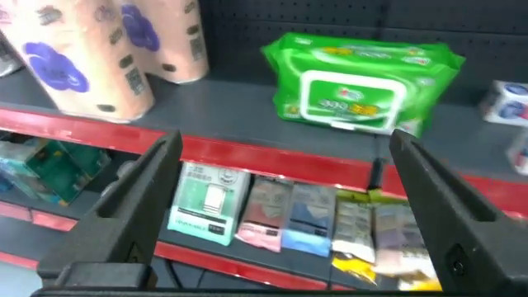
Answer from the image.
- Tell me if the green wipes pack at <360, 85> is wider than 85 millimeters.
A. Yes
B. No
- A.
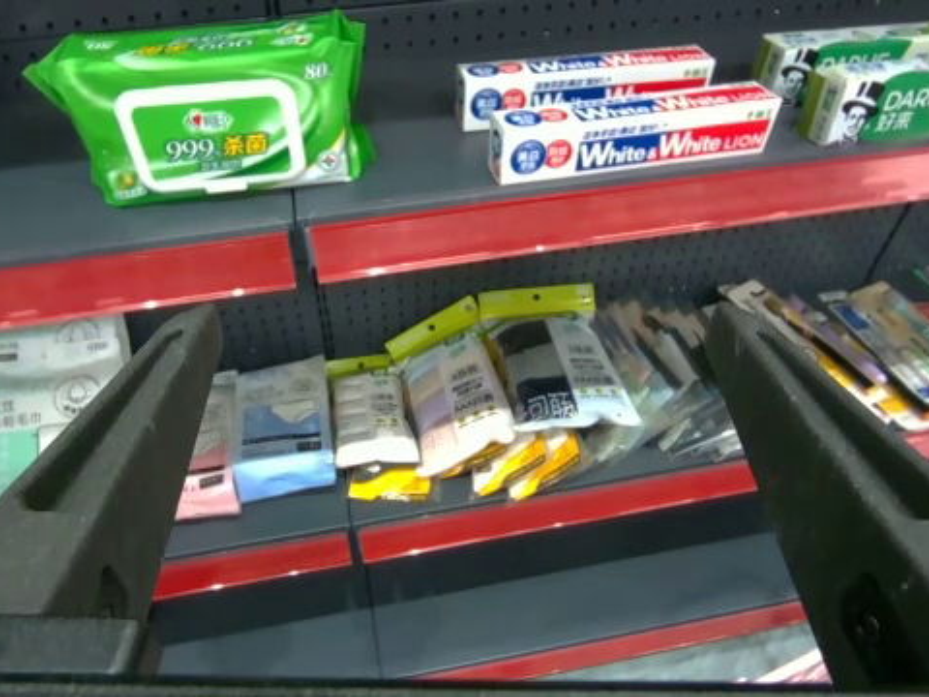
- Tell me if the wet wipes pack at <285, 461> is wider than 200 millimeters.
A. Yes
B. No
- B.
